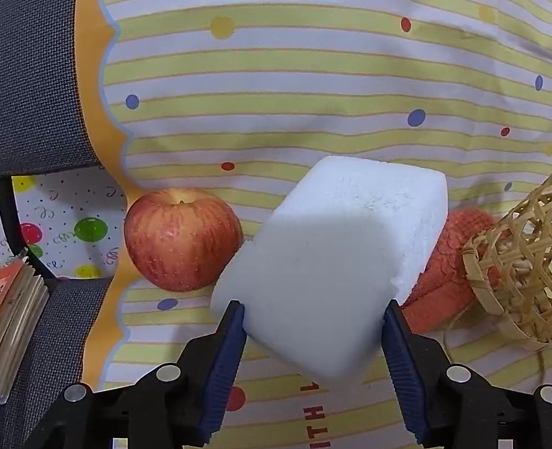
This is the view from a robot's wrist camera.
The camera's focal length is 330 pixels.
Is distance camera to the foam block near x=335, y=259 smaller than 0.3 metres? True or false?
True

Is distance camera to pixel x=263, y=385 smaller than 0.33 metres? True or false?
True

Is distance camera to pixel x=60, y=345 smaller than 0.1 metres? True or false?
False

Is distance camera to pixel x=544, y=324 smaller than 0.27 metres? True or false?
True

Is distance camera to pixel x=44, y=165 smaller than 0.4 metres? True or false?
True

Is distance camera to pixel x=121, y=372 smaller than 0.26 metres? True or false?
True

